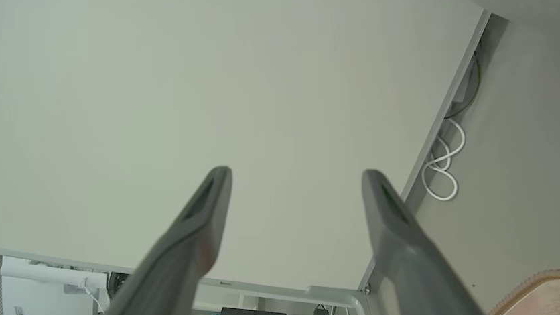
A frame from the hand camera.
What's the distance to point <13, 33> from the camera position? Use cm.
I'd say 66 centimetres.

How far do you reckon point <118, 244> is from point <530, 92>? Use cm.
106 centimetres or so.

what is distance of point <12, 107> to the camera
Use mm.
Approximately 735 millimetres.

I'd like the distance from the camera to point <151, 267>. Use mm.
73 millimetres, roughly.

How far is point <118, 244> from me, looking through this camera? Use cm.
Approximately 93 centimetres.

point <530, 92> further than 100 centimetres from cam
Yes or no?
no

